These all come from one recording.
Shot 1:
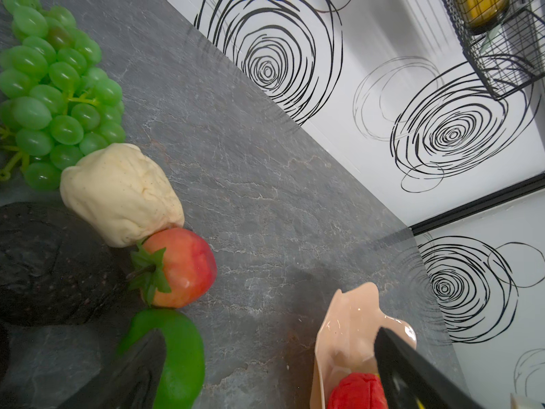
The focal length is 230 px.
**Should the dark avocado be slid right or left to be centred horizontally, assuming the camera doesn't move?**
Right

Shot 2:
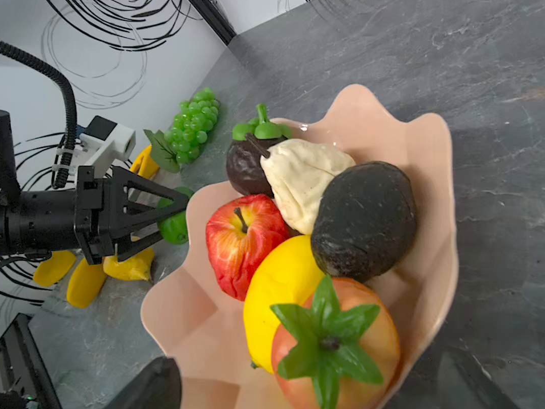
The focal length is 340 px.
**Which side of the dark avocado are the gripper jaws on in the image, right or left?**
Left

